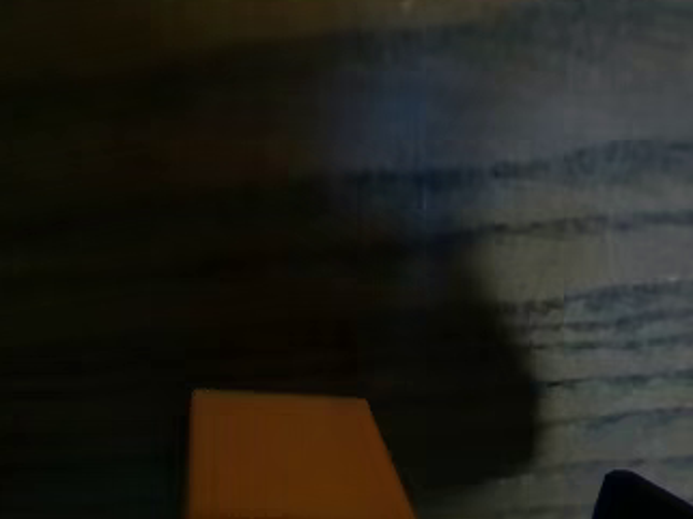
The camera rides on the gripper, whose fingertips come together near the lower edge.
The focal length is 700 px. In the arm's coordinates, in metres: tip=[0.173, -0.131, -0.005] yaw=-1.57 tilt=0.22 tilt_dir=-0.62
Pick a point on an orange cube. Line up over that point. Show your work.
Orange cube: pixel (293, 511)
Spot straight below the gripper: (276, 511)
Offset right in the image ~ 0.000 m
Offset up in the image ~ 0.012 m
Image right, in the arm's axes = (cos(yaw), sin(yaw)) = (cos(-1.57), sin(-1.57)) = (0.001, -1.000)
Image up, in the arm's axes = (-sin(yaw), cos(yaw)) = (1.000, 0.001)
Move = offset right * image right + offset up * image up = 0.000 * (0.001, -1.000) + 0.012 * (1.000, 0.001) = (0.012, 0.000) m
Goal = tip + move = (0.173, -0.131) + (0.012, 0.000) = (0.185, -0.131) m
Length of the move = sqrt(0.012**2 + 0.000**2) = 0.012 m
Lined up before moving (within 0.02 m)? 0.012 < 0.02, so yes
